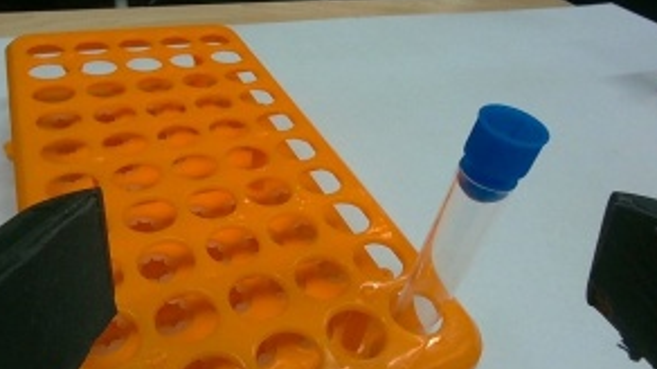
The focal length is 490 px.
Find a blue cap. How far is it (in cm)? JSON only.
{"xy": [507, 138], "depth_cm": 10.6}
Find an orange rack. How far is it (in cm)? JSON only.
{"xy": [255, 361], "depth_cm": 13.5}
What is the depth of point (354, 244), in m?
0.175
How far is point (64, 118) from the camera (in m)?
0.210
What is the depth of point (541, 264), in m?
0.250
